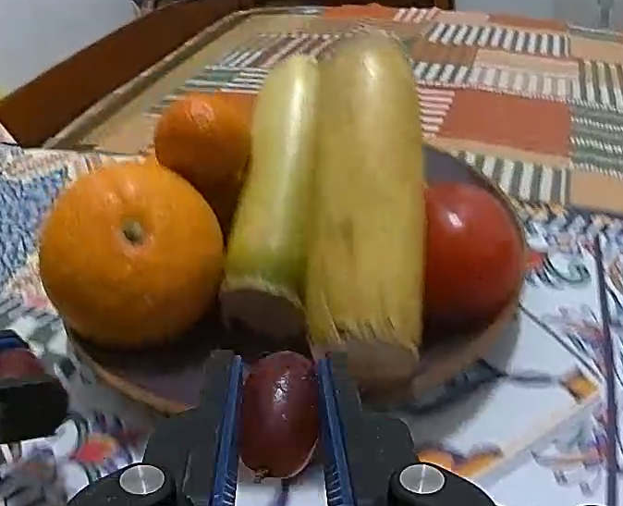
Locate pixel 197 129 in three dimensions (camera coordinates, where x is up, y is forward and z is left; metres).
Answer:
(0.045, 0.203, 0.042)

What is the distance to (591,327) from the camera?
0.21m

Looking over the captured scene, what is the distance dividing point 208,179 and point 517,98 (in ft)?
2.43

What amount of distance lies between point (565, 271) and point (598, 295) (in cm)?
2.0

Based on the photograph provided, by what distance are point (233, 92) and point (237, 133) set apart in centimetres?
77.5

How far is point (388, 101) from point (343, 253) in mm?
52

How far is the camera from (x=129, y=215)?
183 mm

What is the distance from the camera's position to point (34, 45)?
1.48 metres

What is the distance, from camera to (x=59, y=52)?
5.190 feet

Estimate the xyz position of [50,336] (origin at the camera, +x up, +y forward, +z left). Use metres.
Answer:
(-0.039, 0.241, 0.119)

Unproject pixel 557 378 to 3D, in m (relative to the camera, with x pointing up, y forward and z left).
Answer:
(-0.047, 0.196, -0.092)

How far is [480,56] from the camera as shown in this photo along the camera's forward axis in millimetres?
970

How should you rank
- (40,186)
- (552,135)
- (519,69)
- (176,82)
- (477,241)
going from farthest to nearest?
1. (176,82)
2. (519,69)
3. (552,135)
4. (40,186)
5. (477,241)

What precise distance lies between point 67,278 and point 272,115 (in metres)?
0.10

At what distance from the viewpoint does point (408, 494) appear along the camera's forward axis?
0.08 metres

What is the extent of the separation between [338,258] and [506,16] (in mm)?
1216

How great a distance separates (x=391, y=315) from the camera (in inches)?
5.98

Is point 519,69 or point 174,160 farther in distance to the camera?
point 519,69

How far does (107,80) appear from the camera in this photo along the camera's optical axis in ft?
3.17

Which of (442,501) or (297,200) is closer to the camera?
(442,501)

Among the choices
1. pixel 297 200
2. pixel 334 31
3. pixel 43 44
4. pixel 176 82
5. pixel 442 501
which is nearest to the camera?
pixel 442 501

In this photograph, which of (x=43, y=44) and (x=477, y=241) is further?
(x=43, y=44)

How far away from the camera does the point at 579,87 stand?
845mm
